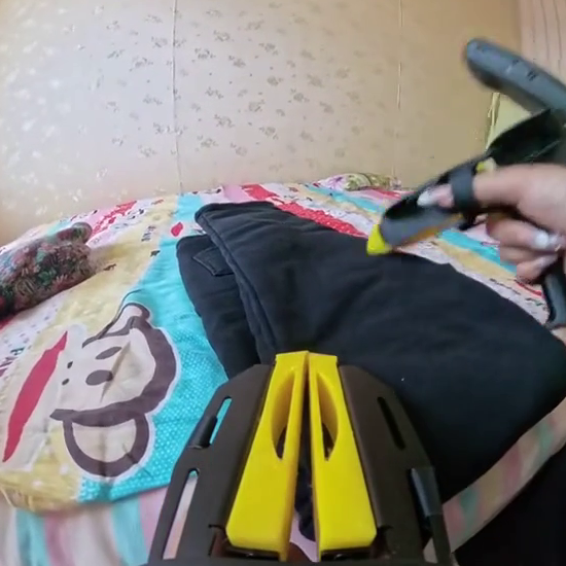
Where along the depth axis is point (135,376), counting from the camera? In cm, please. 20.6cm
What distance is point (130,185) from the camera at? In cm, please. 153.4cm
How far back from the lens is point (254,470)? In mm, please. 65mm
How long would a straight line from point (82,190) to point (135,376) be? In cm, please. 174.6cm
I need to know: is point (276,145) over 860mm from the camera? yes
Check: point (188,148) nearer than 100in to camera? yes
